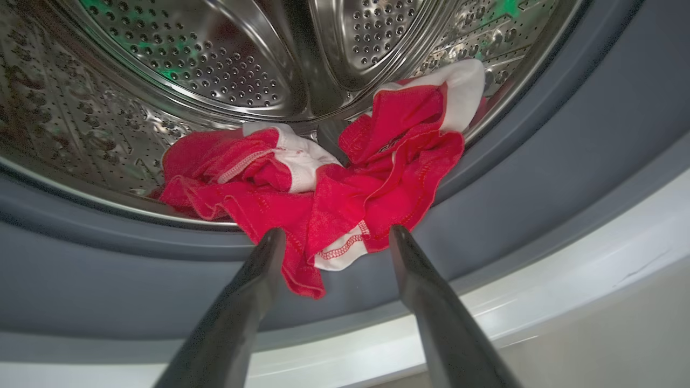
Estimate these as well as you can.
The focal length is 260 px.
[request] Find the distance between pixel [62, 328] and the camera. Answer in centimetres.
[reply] 13.1cm.
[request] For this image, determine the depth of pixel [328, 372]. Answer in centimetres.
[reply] I'd say 19.1cm.
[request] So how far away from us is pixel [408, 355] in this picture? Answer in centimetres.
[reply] Depth: 19.8cm.
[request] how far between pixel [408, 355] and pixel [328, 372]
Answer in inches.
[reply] The distance is about 2.4in.
